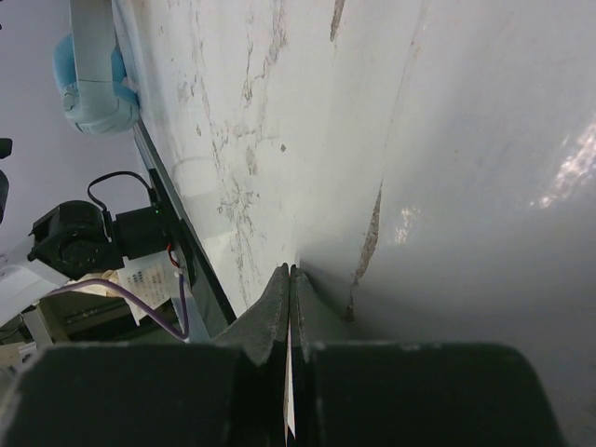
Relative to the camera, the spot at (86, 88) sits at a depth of 440 mm.
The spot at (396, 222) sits 89 mm from the camera.
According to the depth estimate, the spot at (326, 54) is 95 mm from the camera.
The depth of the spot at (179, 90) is 261 mm.
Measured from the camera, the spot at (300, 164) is 126 mm away.
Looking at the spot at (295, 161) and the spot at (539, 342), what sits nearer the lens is the spot at (539, 342).
